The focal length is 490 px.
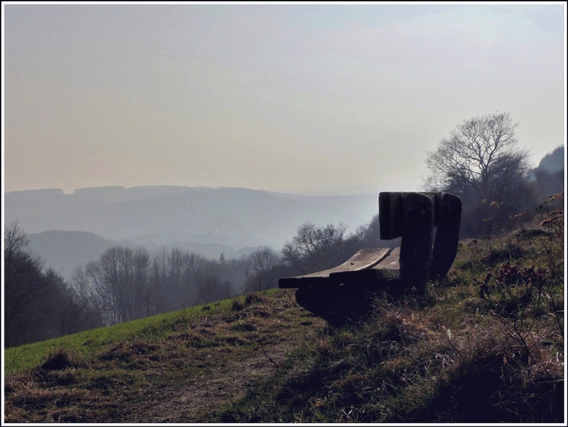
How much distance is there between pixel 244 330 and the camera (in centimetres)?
679

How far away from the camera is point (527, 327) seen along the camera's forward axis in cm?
385

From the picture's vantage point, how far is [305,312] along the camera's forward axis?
7.79 meters

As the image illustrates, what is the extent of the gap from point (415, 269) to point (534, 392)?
2508mm

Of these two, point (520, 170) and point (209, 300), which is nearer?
point (520, 170)

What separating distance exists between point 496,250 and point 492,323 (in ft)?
11.4

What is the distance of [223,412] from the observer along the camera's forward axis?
149 inches

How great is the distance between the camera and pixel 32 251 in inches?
1309

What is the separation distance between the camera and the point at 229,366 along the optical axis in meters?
5.19

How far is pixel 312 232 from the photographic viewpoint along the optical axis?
2503cm

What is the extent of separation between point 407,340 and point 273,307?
4.20 meters

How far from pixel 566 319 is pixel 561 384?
380mm

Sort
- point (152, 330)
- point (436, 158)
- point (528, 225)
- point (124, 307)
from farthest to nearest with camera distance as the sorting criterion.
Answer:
point (124, 307) → point (436, 158) → point (528, 225) → point (152, 330)

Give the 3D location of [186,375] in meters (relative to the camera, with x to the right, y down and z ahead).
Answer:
(-1.00, 1.67, 5.06)

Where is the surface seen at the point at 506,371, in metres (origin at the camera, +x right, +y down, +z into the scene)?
(1.41, 1.00, 3.12)

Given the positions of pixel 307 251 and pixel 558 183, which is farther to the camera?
pixel 558 183

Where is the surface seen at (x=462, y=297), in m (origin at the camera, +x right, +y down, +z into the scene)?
(1.98, 0.93, 5.46)

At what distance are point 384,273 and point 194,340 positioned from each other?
2.68 metres

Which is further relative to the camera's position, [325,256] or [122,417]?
[325,256]

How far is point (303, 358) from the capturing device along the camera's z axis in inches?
177

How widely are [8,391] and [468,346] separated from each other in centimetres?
415

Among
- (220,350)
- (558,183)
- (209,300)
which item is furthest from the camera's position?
(209,300)
